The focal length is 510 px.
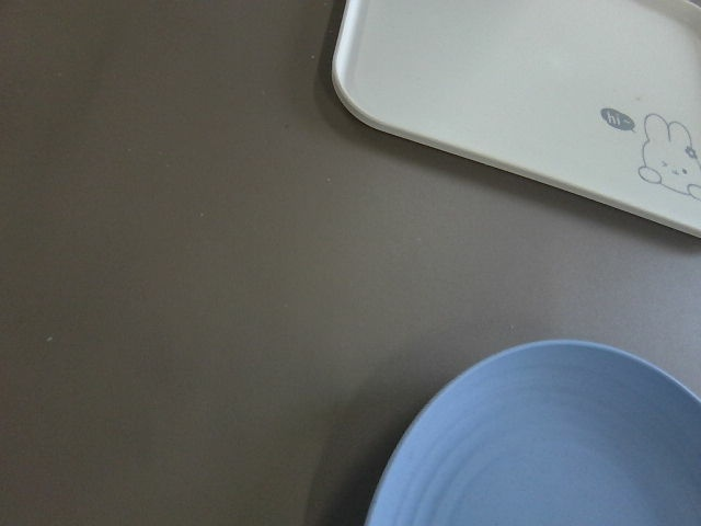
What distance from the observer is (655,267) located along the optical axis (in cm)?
31.9

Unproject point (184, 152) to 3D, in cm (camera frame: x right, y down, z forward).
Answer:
(-8.3, -5.7, 25.5)

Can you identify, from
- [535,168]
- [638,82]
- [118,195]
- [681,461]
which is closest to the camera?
[118,195]

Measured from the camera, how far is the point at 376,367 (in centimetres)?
24.5

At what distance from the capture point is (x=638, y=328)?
299mm

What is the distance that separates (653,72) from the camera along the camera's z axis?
0.387 meters

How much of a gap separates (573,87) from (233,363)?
296 mm

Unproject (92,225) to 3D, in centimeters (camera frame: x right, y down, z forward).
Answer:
(-11.7, -1.8, 23.0)

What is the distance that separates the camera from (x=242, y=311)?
23.6 centimetres

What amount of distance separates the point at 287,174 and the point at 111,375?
5.01 inches

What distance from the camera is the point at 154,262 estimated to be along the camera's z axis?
23.2cm

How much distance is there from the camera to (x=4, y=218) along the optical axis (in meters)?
0.220

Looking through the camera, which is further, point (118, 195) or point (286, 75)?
point (286, 75)

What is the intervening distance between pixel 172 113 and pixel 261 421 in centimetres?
16.0

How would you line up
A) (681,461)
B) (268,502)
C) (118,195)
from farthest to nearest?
(681,461), (118,195), (268,502)

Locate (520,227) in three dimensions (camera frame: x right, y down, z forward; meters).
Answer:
(0.100, -0.023, 0.299)

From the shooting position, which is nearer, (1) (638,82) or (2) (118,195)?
(2) (118,195)

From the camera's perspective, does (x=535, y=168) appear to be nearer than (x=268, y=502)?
No

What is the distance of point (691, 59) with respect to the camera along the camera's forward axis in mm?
408

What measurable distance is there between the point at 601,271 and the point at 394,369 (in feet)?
0.490

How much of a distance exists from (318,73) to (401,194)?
8.7cm

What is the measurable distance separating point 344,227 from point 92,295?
122mm

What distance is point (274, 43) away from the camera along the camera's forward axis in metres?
0.294
